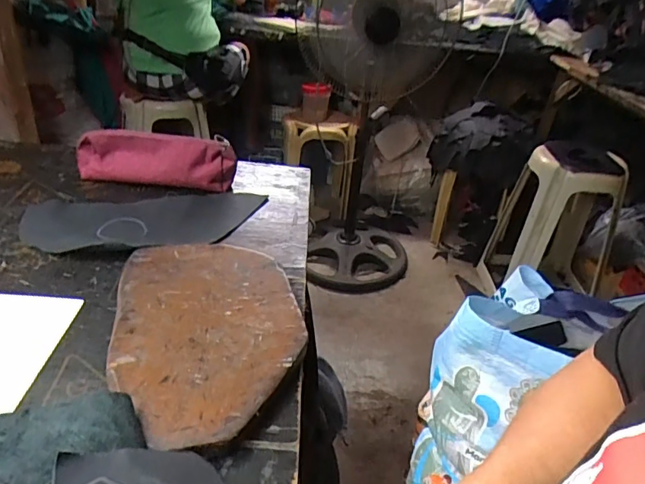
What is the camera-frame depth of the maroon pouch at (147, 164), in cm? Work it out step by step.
Edges: (76, 152), (236, 167)
Real size across the line of sight ≈ 25.5 cm
Apparent size = √((236 − 76)² + (167 − 152)²) = 161 px
Focal length ≈ 490 px
Distance from the camera = focal length × real size ÷ apparent size = 490 × 25.5 ÷ 161 = 77.6 cm
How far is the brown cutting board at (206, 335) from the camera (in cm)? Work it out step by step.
Edges: (205, 244), (205, 446)
Real size across the line of sight ≈ 20.1 cm
Apparent size = 446 − 244 = 202 px
Distance from the camera = focal length × real size ÷ apparent size = 490 × 20.1 ÷ 202 = 48.8 cm
